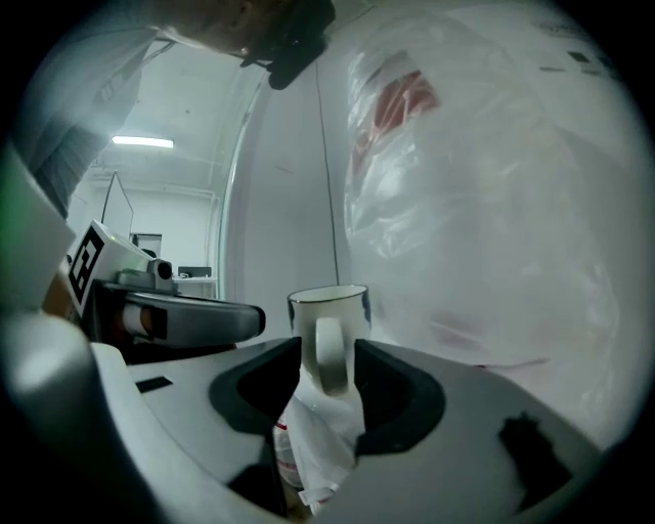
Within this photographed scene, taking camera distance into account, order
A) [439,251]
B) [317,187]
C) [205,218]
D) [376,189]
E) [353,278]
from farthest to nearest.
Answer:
[205,218] > [317,187] > [353,278] > [376,189] > [439,251]

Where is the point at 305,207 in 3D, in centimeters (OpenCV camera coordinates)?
(-9.8, -21.8, 60.8)

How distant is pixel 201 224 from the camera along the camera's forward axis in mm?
3203

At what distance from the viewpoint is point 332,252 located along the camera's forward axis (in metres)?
0.479

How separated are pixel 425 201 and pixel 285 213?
2.067 feet

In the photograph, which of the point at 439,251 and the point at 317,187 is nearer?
the point at 439,251

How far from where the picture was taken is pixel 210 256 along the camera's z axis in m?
3.332

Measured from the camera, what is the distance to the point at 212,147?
87.03 inches

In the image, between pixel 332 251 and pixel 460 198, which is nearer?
pixel 460 198

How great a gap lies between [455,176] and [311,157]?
0.684 m

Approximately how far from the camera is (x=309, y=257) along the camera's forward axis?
0.571 metres

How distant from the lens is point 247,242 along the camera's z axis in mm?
550

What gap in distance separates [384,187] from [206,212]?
4650mm

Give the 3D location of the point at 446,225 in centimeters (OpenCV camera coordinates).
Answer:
(7.1, -2.1, 7.9)

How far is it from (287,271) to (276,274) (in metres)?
0.045

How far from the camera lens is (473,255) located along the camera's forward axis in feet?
0.235

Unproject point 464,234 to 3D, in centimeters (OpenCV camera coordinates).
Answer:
(7.8, -1.5, 7.2)

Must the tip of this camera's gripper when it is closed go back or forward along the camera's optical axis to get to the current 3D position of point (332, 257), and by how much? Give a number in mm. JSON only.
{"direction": "forward", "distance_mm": 371}

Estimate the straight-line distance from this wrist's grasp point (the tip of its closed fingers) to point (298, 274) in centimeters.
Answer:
52.9

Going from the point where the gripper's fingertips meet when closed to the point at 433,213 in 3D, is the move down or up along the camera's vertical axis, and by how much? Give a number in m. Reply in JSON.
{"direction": "up", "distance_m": 0.083}

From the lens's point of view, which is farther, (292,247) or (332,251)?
(292,247)

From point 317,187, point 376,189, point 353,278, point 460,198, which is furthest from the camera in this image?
point 317,187

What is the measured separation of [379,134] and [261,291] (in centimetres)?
59.9

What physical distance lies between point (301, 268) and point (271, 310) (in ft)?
0.688

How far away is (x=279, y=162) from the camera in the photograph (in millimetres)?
631

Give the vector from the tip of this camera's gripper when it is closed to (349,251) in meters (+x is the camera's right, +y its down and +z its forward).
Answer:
(0.062, -0.078, 0.309)

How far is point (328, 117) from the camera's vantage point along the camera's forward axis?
534mm
